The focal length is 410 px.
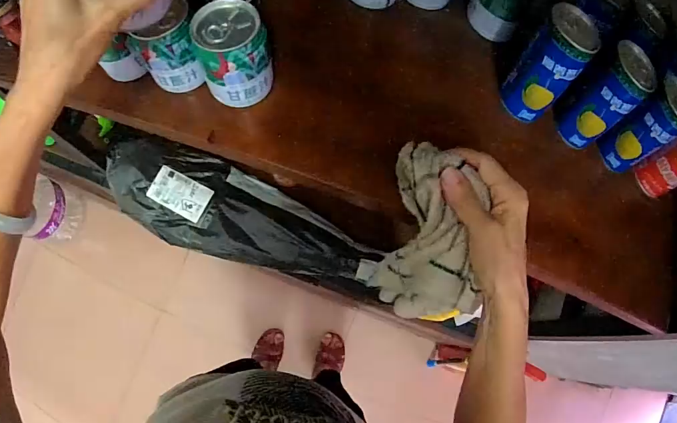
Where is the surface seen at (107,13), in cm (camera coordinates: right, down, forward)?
(-12.8, -12.0, 19.3)

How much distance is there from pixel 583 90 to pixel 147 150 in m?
0.81

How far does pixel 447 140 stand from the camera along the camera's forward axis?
423 mm

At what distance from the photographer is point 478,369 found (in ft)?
1.14

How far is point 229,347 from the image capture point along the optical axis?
1.22 m

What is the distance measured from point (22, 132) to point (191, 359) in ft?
3.84

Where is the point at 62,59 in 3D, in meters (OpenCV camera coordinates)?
(-0.149, -0.089, 0.180)

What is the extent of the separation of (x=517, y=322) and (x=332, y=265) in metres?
0.52

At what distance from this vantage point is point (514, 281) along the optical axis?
0.992ft

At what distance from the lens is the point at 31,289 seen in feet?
3.96

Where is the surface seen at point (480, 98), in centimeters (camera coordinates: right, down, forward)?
(16.4, -12.1, 42.8)

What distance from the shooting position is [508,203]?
30.5cm

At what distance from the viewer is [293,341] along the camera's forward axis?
50.30 inches

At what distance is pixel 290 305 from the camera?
132.0 centimetres

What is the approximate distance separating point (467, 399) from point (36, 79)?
0.44m

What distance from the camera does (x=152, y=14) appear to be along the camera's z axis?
0.852ft
